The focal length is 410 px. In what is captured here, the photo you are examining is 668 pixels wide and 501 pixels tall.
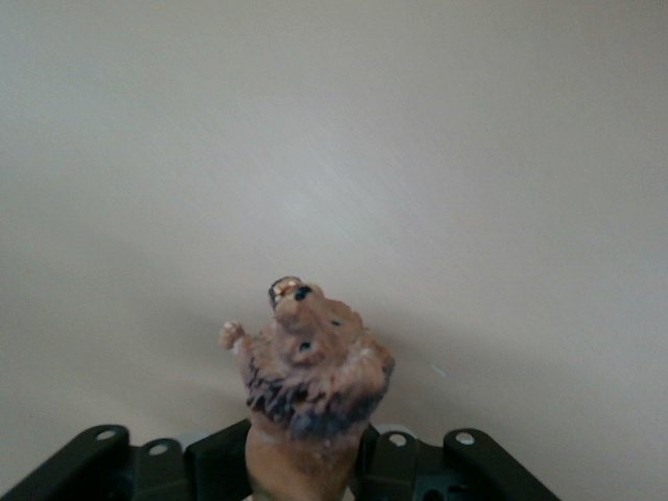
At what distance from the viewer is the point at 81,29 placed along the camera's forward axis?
0.216 m

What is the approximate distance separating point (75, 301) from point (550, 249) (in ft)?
0.827

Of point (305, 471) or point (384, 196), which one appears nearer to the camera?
point (305, 471)

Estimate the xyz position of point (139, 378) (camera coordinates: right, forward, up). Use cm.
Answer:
(-10.6, 21.6, -6.6)

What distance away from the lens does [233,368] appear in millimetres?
214

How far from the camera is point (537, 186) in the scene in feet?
0.672

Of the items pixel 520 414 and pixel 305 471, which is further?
pixel 520 414

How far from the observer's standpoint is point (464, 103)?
0.208 m

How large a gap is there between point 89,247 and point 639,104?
295 mm

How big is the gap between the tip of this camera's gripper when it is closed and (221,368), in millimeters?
71

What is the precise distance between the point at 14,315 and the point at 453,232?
24.0 cm

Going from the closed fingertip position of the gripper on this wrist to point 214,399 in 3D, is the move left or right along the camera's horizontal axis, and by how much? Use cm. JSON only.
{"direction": "left", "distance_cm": 5.5}

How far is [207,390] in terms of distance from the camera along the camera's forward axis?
8.44 inches

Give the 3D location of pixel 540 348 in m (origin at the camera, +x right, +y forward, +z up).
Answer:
(0.104, 0.206, -0.048)

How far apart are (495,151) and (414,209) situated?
50 millimetres

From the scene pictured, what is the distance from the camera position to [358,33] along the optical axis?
0.688 feet

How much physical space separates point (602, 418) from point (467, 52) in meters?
0.200

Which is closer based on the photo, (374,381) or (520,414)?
(374,381)

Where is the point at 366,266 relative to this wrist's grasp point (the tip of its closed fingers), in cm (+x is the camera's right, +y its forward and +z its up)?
(2.6, 4.6, 5.6)

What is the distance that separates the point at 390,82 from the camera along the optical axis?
20.9cm

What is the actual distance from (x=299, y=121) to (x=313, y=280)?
3.28 inches

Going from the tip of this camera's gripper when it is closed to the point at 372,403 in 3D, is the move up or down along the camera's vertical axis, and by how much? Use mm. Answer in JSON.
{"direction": "up", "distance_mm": 28}

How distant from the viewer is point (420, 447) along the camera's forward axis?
11.1cm

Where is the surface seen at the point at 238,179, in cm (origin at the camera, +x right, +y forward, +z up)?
(-5.2, 21.3, 4.0)

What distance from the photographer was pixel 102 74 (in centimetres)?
21.5
